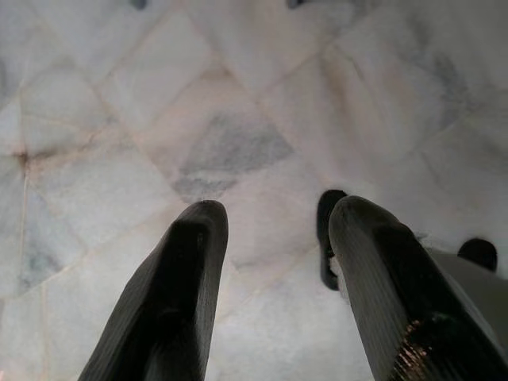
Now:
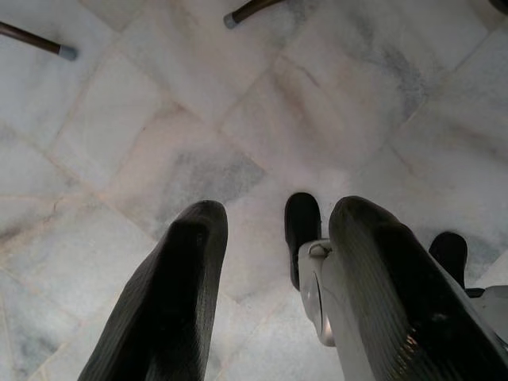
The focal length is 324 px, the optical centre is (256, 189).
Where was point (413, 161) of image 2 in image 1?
[440, 172]
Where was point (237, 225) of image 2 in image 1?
[254, 194]
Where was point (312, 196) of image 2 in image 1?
[334, 183]
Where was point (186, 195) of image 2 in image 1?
[212, 155]
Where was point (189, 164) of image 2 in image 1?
[222, 127]
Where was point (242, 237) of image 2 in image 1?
[256, 207]
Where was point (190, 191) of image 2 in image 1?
[218, 152]
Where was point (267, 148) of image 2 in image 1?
[299, 127]
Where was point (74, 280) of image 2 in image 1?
[91, 210]
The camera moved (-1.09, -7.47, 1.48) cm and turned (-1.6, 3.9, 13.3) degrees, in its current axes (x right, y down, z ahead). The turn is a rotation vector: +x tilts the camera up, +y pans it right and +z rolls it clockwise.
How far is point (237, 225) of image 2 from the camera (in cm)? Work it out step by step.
In image 1: (254, 194)
Lens distortion: small
Corrected for the turn = (254, 194) rotated by (1.6, -3.9, -13.3) degrees = (232, 188)
Disparity in y = 188 - 225 = -37 px
Pixels from centre = 188 - 189 = -1 px
Depth = (focal length × move down - pixels from centre × move ahead) / disparity = (324 × (-7.47) - (-1) × 1.48) / (-37) = (-2420.28 - (-1.48)) / (-37) = -2418.8 / (-37) = 65.4 cm
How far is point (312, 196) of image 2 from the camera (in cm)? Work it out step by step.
In image 1: (334, 183)
Lens distortion: small
Corrected for the turn = (334, 183) rotated by (1.6, -3.9, -13.3) degrees = (307, 159)
Disparity in y = 159 - 196 = -37 px
Pixels from centre = 159 - 189 = -30 px
Depth = (focal length × move down - pixels from centre × move ahead) / disparity = (324 × (-7.47) - (-30) × 1.48) / (-37) = (-2420.28 - (-44.4)) / (-37) = -2375.88 / (-37) = 64.2 cm
